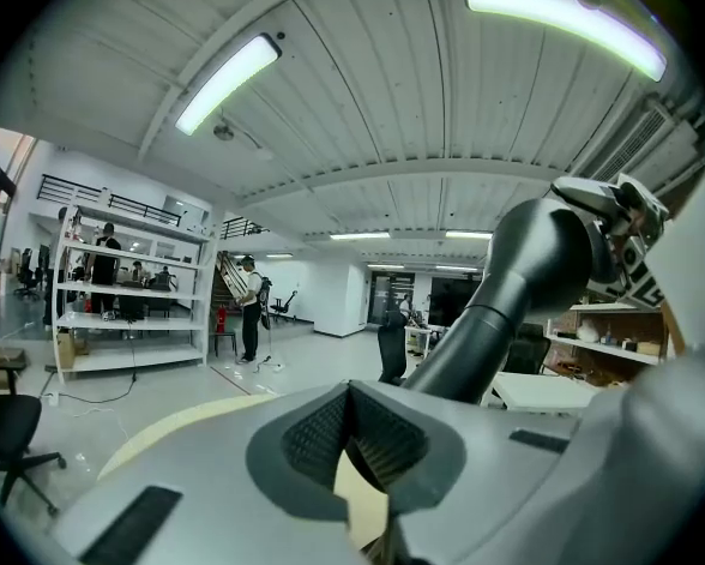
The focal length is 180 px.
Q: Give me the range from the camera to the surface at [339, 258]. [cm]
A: Around 541 cm.
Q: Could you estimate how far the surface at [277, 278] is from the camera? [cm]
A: Maybe 594 cm.
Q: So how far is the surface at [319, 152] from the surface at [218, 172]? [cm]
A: About 171 cm.
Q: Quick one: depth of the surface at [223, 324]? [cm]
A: Somewhere near 266 cm.
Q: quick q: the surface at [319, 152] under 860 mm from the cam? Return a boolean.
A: False
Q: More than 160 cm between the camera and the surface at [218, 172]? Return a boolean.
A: True
